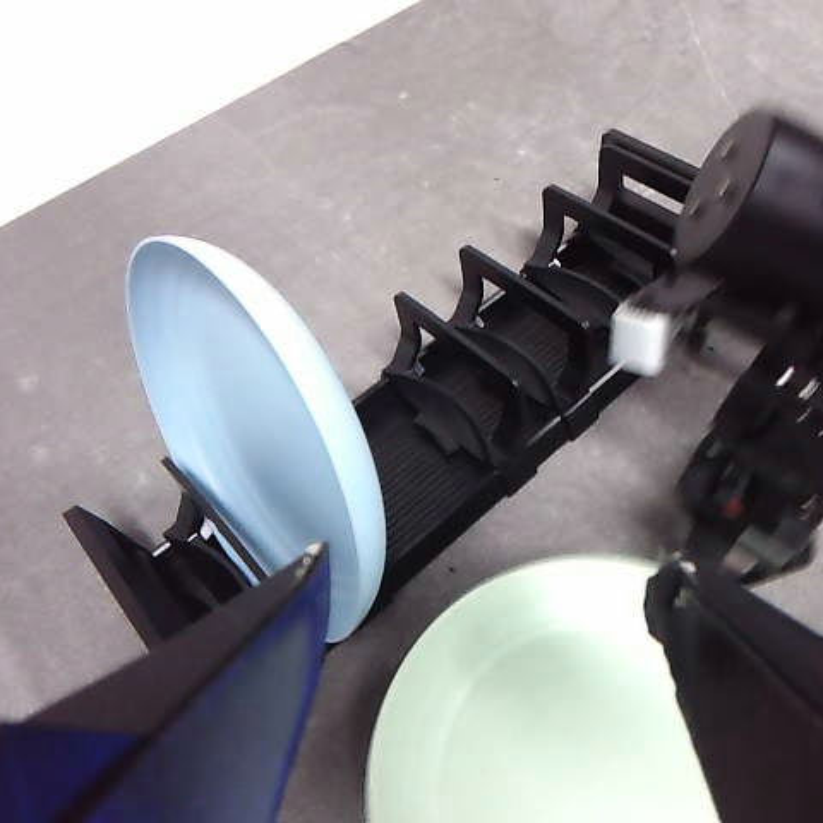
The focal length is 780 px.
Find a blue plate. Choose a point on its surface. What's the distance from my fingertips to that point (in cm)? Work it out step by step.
Where the fingertips would meet: pixel (492, 570), depth: about 13.3 cm
Blue plate: pixel (252, 412), depth: about 39.3 cm
Forward = object depth - fingertip depth = 39.3 - 13.3 = 26.0 cm
Right of the fingertips: about -12.1 cm
Down from the fingertips: about -2.7 cm
Total distance = sqrt(forward^2 + right^2 + down^2) = sqrt(26.0^2 + (-12.1)^2 + (-2.7)^2) = 28.8 cm
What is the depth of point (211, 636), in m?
0.10
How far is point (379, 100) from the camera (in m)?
0.71
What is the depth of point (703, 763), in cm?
11.2
